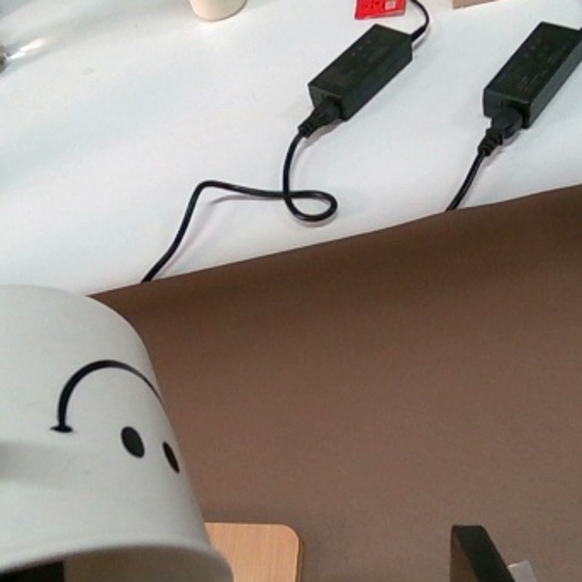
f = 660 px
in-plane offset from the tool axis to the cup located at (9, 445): Left 55mm; up 31mm
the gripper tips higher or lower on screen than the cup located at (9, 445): Lower
